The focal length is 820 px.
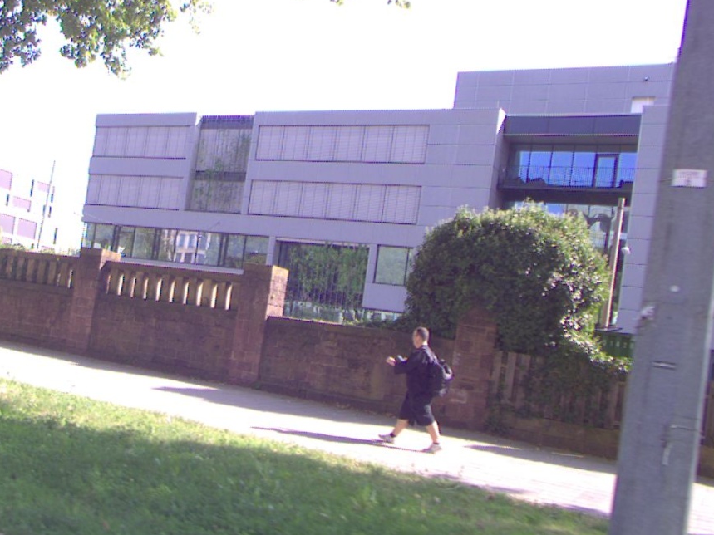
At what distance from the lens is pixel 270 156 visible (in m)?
57.5

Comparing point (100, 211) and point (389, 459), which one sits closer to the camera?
point (389, 459)

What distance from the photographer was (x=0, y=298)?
20184 mm

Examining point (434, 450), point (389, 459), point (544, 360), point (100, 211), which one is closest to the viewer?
point (389, 459)

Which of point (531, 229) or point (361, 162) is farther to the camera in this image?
point (361, 162)

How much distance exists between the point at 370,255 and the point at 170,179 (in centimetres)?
1724

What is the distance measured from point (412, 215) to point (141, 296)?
35541mm

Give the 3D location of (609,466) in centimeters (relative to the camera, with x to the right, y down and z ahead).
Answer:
(378, 293, 1318)

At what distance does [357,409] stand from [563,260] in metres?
4.55

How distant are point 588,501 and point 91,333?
42.0ft

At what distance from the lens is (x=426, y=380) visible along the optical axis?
1155cm

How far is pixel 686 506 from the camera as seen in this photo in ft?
19.8

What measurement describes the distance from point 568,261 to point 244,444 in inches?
306

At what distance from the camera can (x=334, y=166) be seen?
55.3 metres

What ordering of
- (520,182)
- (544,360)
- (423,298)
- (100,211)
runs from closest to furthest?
(544,360) → (423,298) → (520,182) → (100,211)

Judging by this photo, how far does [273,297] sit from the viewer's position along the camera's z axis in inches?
676

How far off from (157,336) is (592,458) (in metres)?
9.39

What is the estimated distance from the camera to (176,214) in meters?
59.8

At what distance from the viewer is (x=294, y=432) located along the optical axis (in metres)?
11.4

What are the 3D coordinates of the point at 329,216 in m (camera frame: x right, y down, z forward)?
(-1.98, -3.26, 55.09)

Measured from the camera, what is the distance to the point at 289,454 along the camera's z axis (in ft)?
29.6

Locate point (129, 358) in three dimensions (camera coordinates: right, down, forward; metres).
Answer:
(-5.21, 2.01, 18.21)

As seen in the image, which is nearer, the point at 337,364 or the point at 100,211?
the point at 337,364
